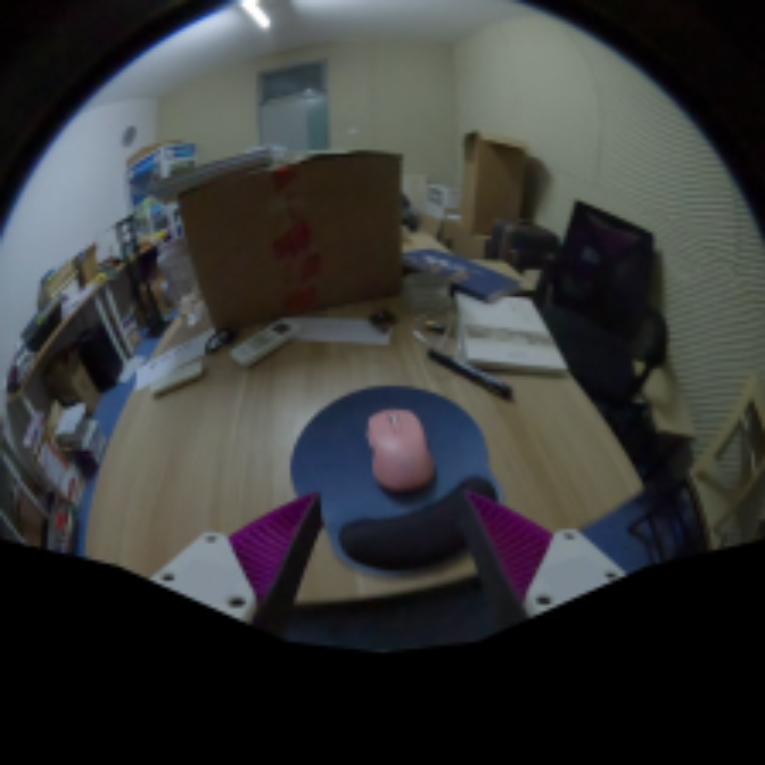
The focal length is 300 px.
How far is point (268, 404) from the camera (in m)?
0.406
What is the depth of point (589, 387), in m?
0.808
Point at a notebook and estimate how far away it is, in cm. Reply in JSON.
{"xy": [507, 332], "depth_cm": 49.6}
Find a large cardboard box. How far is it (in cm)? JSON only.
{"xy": [322, 230], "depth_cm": 48.8}
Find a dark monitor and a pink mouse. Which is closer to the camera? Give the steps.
Dark monitor: at (602, 268), depth ≈ 99.1 cm
Pink mouse: at (401, 459), depth ≈ 29.1 cm
Comparison: 29.1 < 99.1
Answer: pink mouse
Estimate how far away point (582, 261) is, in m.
1.059
